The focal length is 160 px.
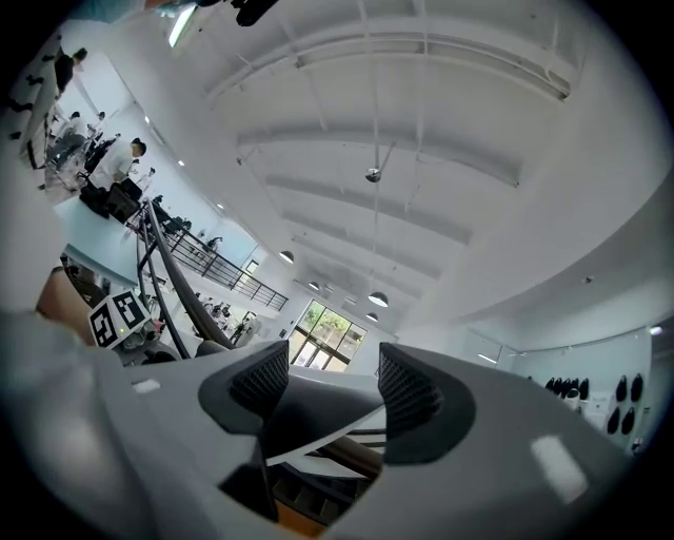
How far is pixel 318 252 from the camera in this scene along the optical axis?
6.361 meters

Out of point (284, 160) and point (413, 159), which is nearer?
point (413, 159)

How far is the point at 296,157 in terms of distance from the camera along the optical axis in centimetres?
332.5

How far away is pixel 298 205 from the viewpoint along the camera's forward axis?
5066 mm

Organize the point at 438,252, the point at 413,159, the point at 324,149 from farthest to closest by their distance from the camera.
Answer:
1. the point at 438,252
2. the point at 324,149
3. the point at 413,159

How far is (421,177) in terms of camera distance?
225.7cm

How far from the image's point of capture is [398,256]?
450.1cm

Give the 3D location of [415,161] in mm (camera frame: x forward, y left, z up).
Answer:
(2077, -1284, 1590)

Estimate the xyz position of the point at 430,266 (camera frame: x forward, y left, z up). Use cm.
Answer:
(402.8, -269.6, -6.2)

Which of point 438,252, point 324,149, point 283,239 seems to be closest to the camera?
point 324,149

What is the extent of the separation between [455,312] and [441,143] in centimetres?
259.6

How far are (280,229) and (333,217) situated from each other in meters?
2.888

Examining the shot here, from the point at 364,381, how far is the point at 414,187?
306.5 centimetres

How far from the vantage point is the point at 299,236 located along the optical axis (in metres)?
6.597

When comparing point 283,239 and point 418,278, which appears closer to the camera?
point 418,278

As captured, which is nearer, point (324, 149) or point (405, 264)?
point (324, 149)

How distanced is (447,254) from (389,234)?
1.504 metres

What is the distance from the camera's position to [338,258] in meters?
6.050

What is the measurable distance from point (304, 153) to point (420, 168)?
242.0 centimetres

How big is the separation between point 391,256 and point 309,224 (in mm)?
2992

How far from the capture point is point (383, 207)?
3.333 meters

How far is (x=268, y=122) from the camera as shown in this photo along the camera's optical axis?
104.26 inches

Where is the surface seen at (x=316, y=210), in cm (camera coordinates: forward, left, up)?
(481.0, 51.3, 166.9)
